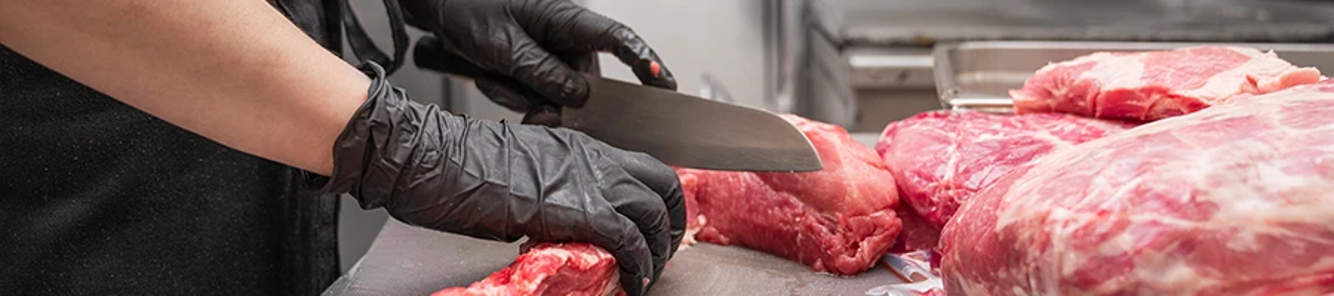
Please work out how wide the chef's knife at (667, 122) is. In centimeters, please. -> 5.3 centimeters
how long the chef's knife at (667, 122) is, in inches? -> 12.9 inches
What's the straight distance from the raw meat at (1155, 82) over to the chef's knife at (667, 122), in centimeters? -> 37.0 centimeters
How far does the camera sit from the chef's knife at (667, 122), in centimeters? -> 114.7 centimeters
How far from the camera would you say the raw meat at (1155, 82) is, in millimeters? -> 1090 millimeters
